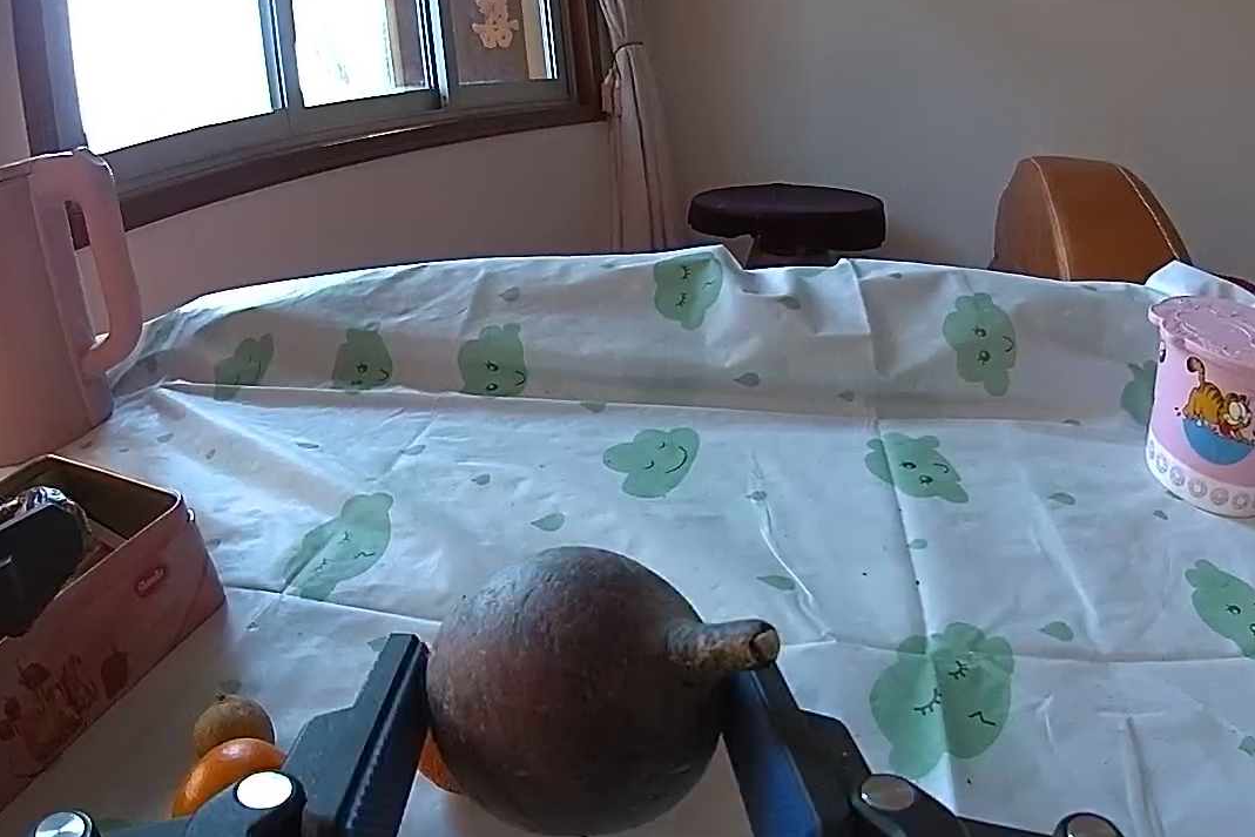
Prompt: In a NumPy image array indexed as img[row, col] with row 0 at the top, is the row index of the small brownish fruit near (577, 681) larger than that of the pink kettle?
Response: yes

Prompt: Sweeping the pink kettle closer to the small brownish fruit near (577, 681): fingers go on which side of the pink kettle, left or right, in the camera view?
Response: left

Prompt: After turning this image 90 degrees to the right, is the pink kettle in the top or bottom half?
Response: top

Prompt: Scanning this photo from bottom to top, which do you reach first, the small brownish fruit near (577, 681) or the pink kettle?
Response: the small brownish fruit

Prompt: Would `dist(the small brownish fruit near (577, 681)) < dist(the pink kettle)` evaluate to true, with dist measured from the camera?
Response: yes

